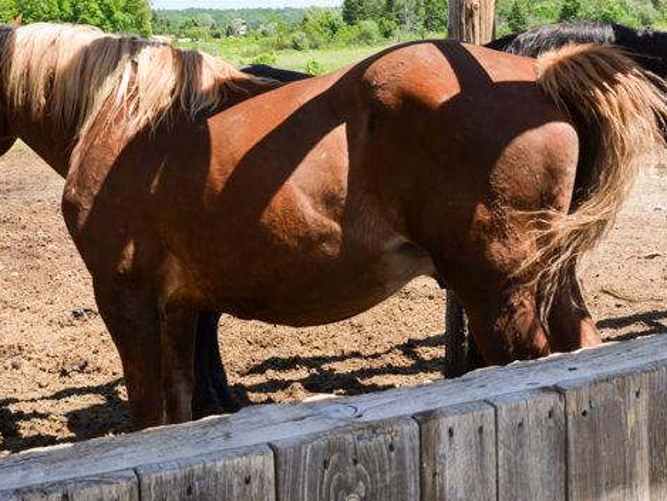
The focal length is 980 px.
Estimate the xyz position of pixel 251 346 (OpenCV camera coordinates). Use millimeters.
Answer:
(-517, 600, 6248)

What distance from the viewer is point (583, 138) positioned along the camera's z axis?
11.6ft

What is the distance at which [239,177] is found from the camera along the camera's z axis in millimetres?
3635

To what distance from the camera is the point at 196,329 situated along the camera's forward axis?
4.52 meters

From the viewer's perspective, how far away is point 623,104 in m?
3.41

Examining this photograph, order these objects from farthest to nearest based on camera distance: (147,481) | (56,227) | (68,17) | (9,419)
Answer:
(68,17) → (56,227) → (9,419) → (147,481)

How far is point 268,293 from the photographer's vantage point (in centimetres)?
380

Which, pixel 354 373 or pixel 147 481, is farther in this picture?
pixel 354 373

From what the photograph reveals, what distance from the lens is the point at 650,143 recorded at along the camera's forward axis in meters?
3.43

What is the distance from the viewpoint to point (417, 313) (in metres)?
6.74

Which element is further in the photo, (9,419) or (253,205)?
(9,419)

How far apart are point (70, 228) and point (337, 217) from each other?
1.14 meters

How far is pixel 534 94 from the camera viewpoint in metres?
3.43

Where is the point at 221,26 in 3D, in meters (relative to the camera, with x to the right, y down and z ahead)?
(-8.51, -16.98, 73.66)

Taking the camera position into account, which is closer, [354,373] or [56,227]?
[354,373]

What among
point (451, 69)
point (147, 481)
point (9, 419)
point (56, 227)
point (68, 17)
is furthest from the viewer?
point (68, 17)

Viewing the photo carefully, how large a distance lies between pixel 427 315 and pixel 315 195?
3288 mm

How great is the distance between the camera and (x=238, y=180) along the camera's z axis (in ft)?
11.9

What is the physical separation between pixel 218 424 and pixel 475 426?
16.2 inches

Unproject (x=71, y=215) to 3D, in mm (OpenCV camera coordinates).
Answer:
(-1036, -141, 3922)

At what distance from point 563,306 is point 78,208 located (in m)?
1.98

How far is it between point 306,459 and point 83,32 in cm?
309

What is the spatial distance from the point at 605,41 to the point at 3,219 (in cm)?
720
